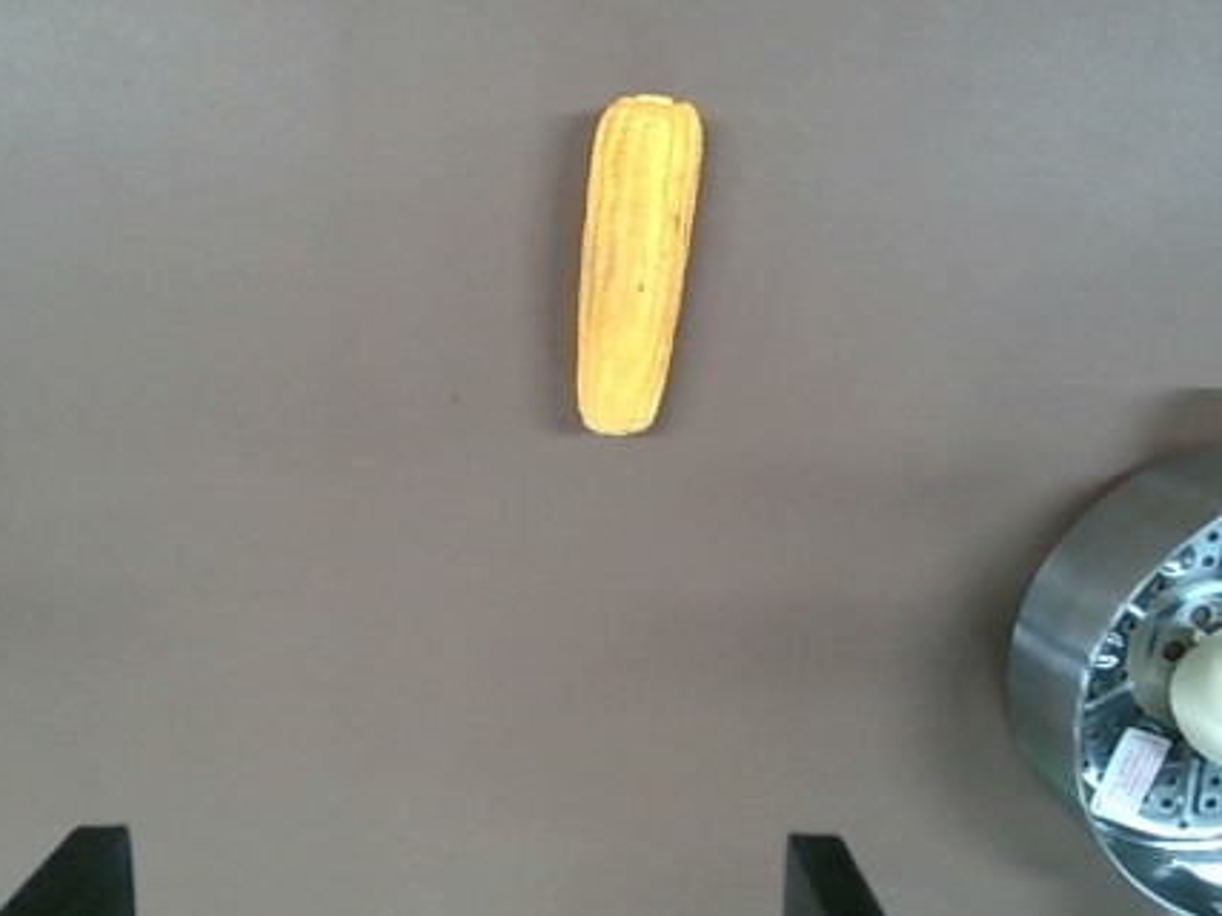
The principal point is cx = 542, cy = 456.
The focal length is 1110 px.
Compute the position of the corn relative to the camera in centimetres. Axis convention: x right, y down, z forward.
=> [4.6, -13.6, 49.2]
